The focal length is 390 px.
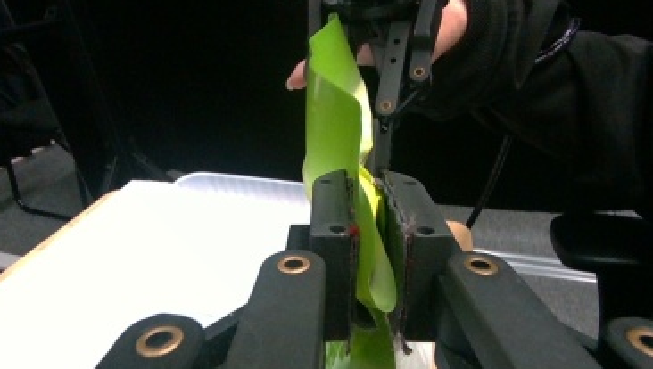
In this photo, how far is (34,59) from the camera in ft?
4.129

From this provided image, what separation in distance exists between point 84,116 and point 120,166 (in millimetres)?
225

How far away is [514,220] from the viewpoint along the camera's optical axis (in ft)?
4.895

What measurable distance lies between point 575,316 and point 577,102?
1.042 m

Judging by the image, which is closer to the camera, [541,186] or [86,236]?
[86,236]

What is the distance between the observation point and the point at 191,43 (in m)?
1.222

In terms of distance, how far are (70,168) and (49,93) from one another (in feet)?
3.015

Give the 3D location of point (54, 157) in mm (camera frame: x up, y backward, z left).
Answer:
(153, -2212, 1557)

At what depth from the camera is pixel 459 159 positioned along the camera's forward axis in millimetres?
1194

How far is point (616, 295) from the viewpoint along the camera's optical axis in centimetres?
40.2

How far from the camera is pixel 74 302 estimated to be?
0.425m

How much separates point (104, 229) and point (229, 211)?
200mm

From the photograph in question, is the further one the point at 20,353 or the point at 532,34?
the point at 20,353

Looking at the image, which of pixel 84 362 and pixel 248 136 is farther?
pixel 248 136

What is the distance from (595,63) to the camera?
321 mm

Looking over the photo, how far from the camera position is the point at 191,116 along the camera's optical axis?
1.353m

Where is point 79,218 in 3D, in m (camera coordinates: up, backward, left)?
(-0.051, -0.583, 0.374)
